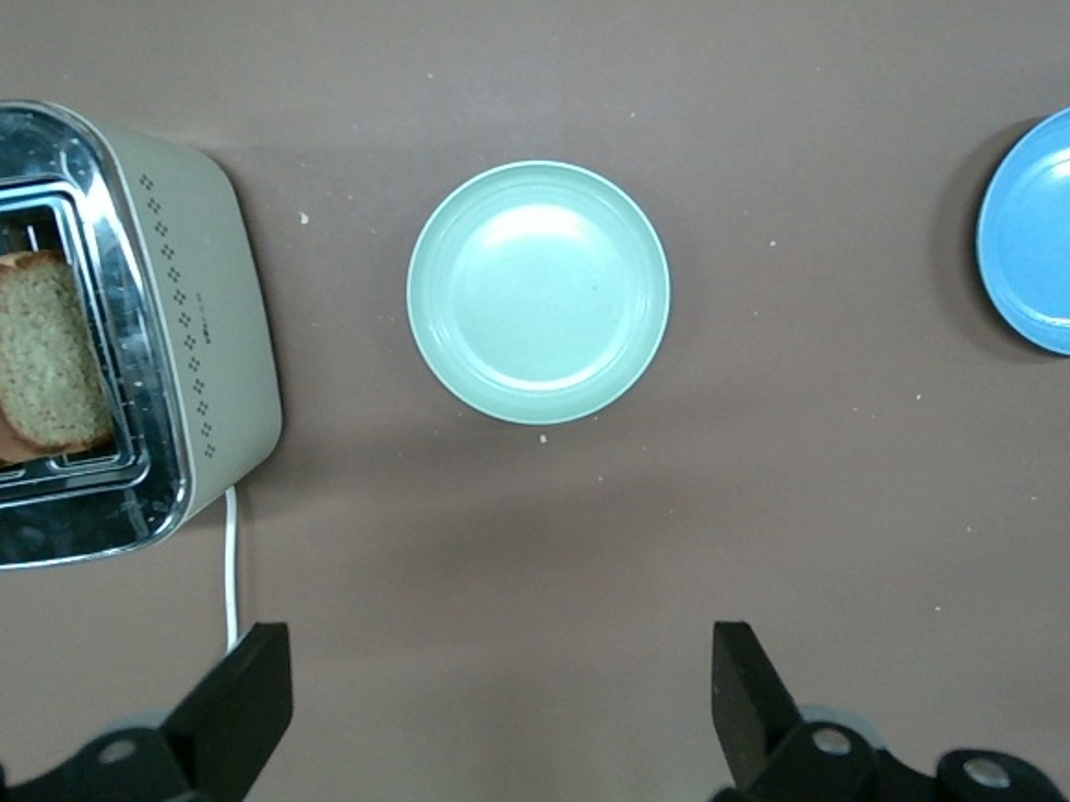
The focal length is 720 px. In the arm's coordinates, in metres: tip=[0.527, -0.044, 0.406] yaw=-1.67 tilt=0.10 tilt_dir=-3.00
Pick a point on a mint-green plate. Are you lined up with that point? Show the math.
Mint-green plate: pixel (536, 276)
Spot straight below the gripper: (524, 352)
Error right in the picture ≈ 0.011 m
Error up in the picture ≈ 0.059 m
Picture right, in the arm's axes = (cos(yaw), sin(yaw)) = (cos(-1.67), sin(-1.67)) = (-0.099, -0.995)
Picture up, in the arm's axes = (-sin(yaw), cos(yaw)) = (0.995, -0.099)
Move = error right × picture right + error up × picture up = 0.011 × (-0.099, -0.995) + 0.059 × (0.995, -0.099) = (0.058, -0.017) m
Goal = tip + move = (0.527, -0.044) + (0.058, -0.017) = (0.585, -0.061) m
Distance to move = √(0.058² + (-0.017)²) = 0.060 m
Lined up (within 0.02 m)? 0.060 ≥ 0.02, so no
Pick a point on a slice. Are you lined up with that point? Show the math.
Slice: pixel (28, 387)
Spot straight below the gripper: (524, 352)
Error right in the picture ≈ -0.246 m
Error up in the picture ≈ 0.022 m (as if seen from straight overhead; perspective puts the point's pixel below the landing spot)
Picture right, in the arm's axes = (cos(yaw), sin(yaw)) = (cos(-1.67), sin(-1.67)) = (-0.099, -0.995)
Picture up, in the arm's axes = (-sin(yaw), cos(yaw)) = (0.995, -0.099)
Move = error right × picture right + error up × picture up = -0.246 × (-0.099, -0.995) + 0.022 × (0.995, -0.099) = (0.046, 0.243) m
Goal = tip + move = (0.527, -0.044) + (0.046, 0.243) = (0.573, 0.199) m
Distance to move = √(0.046² + 0.243²) = 0.247 m
Lined up (within 0.02 m)? 0.247 ≥ 0.02, so no
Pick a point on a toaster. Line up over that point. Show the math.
Toaster: pixel (139, 211)
Spot straight below the gripper: (524, 352)
Error right in the picture ≈ -0.206 m
Error up in the picture ≈ 0.109 m
Picture right, in the arm's axes = (cos(yaw), sin(yaw)) = (cos(-1.67), sin(-1.67)) = (-0.099, -0.995)
Picture up, in the arm's axes = (-sin(yaw), cos(yaw)) = (0.995, -0.099)
Move = error right × picture right + error up × picture up = -0.206 × (-0.099, -0.995) + 0.109 × (0.995, -0.099) = (0.129, 0.194) m
Goal = tip + move = (0.527, -0.044) + (0.129, 0.194) = (0.656, 0.150) m
Distance to move = √(0.129² + 0.194²) = 0.233 m
Lined up before moving (within 0.02 m)? 0.233 ≥ 0.02, so no
